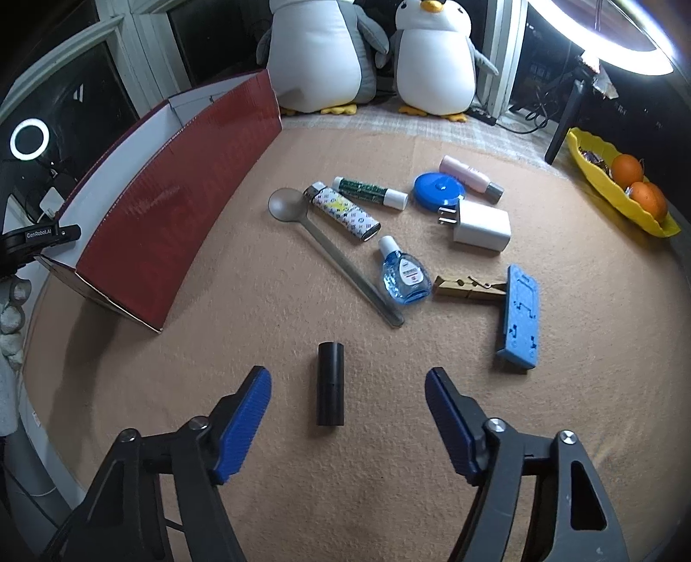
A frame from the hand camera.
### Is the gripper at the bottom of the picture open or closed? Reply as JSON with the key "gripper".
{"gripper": "open"}

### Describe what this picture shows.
A robot gripper reaches over a brown-covered table holding small items such as a black tube, a spoon, a clothespin and a small blue bottle, with a red box, two penguin plush toys and a yellow bowl of orange fruit around the edges.

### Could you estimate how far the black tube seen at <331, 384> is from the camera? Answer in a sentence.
As far as I can tell, the black tube seen at <331, 384> is 155mm from the camera.

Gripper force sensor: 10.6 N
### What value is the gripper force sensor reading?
The gripper force sensor reads 10.6 N.

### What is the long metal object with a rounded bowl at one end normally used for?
It is normally used for stirring, scooping or eating food.

